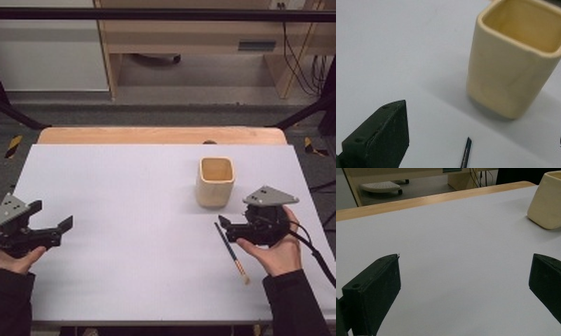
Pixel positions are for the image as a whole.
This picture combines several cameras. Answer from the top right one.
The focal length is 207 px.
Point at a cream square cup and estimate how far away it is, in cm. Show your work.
Pixel: (519, 56)
Endpoints: (474, 34), (552, 72)
Size in pixels = √((552 - 474)² + (72 - 34)²) = 87 px
True size ≈ 7.7 cm
Distance from the camera = focal length · true size / size in pixels = 207 · 7.7 / 87 = 18.3 cm
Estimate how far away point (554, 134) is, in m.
0.246
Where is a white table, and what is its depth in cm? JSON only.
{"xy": [337, 56], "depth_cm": 28.5}
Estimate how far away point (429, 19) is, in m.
0.352
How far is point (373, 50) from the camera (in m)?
0.298
